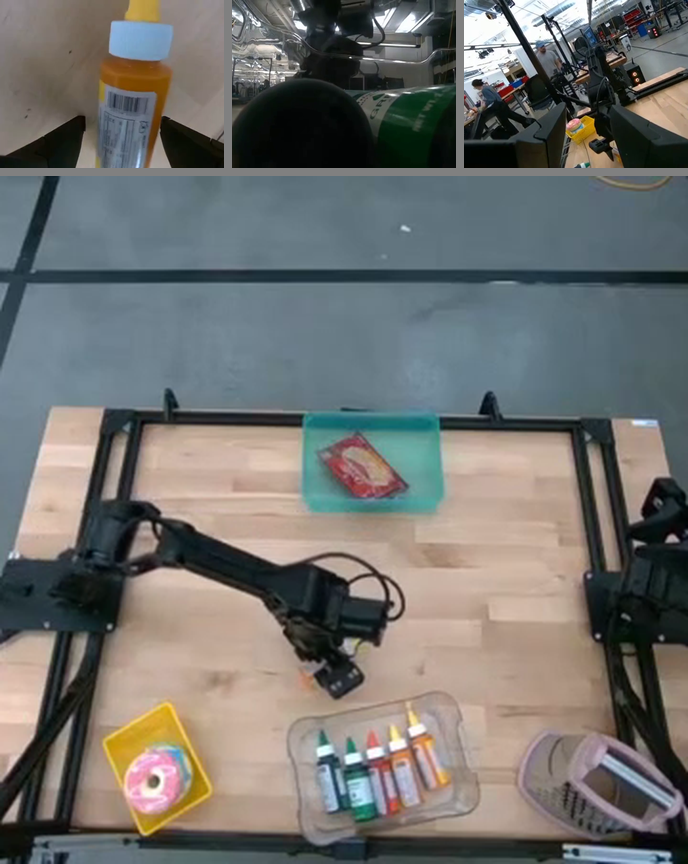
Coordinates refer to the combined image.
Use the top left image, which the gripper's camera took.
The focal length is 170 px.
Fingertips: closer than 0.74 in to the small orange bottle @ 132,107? No
